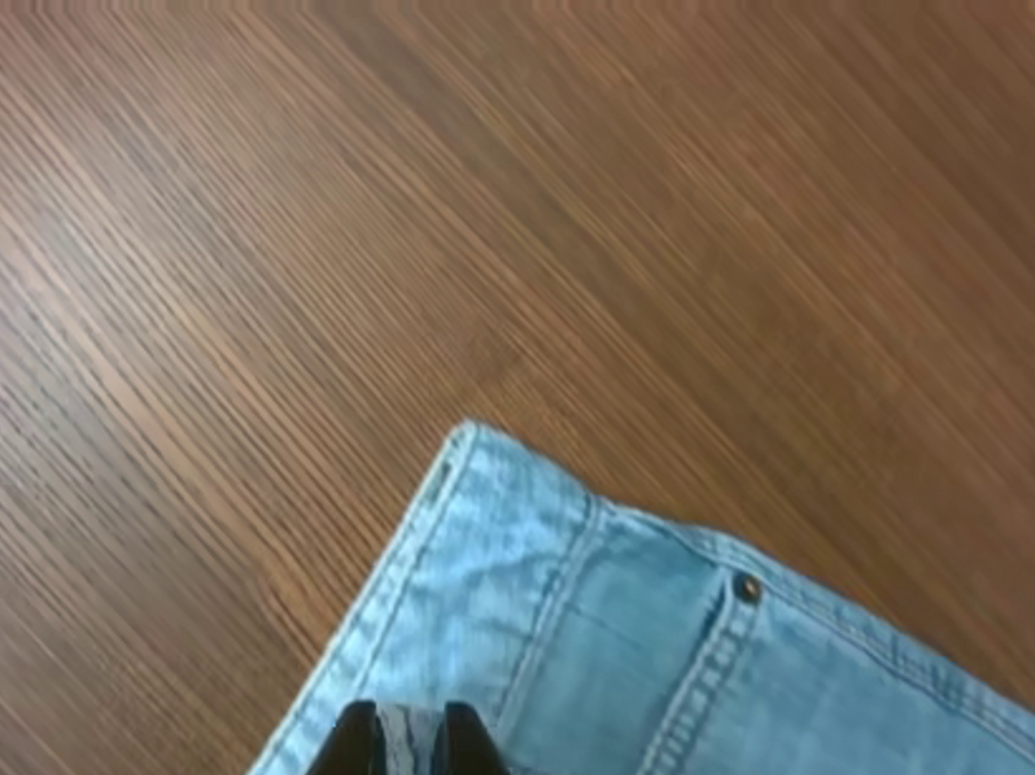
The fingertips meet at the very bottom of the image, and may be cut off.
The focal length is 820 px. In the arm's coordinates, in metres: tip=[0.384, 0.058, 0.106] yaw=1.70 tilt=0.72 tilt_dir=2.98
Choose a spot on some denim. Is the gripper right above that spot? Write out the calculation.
Denim: pixel (821, 733)
Going straight down, the gripper lands at: (299, 692)
Offset right in the picture ≈ 0.152 m
Offset up in the picture ≈ -0.013 m
Picture right, in the arm's axes = (cos(yaw), sin(yaw)) = (cos(1.70), sin(1.70)) = (-0.129, 0.992)
Picture up, in the arm's axes = (-sin(yaw), cos(yaw)) = (-0.992, -0.129)
Move = offset right × picture right + offset up × picture up = 0.152 × (-0.129, 0.992) + (-0.013) × (-0.992, -0.129) = (-0.007, 0.152) m
New position = tip + move = (0.384, 0.058) + (-0.007, 0.152) = (0.377, 0.210) m
Length of the move = √((-0.007)² + 0.152²) = 0.152 m
Lined up (within 0.02 m)? 0.152 ≥ 0.02, so no
